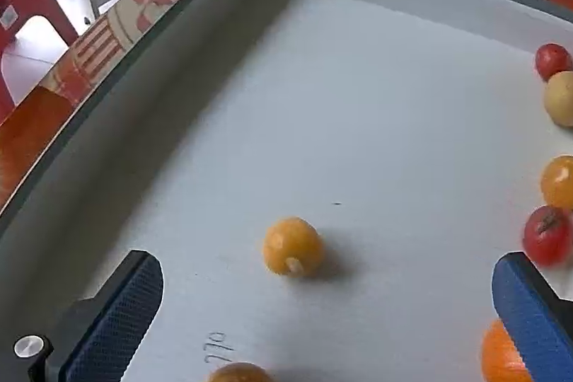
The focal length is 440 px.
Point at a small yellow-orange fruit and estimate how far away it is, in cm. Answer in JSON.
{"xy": [292, 247], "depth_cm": 13.8}
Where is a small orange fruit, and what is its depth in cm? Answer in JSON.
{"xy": [566, 182], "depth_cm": 15.8}
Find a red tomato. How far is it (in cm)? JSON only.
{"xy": [553, 59], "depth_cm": 20.3}
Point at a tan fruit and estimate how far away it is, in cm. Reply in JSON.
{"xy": [569, 97], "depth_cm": 18.2}
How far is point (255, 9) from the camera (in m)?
0.24
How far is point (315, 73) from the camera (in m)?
0.21
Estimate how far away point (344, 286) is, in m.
0.15
